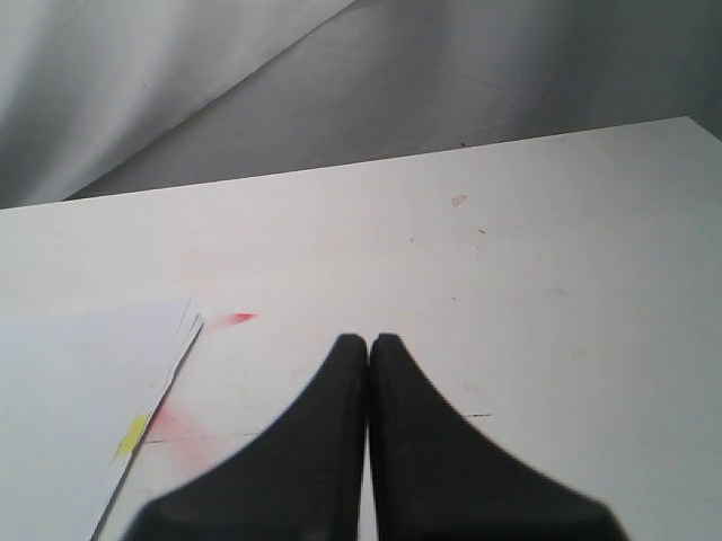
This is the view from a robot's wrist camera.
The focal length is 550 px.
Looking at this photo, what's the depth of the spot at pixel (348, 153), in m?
I'd say 0.998 meters.
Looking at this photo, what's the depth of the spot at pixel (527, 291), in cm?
Roughly 42.5 centimeters from the viewpoint.
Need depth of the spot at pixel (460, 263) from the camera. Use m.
It's 0.471 meters away.
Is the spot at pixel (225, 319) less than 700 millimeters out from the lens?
yes
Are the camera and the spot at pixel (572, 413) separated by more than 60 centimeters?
no
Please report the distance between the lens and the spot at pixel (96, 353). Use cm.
Maybe 44.1 centimeters.
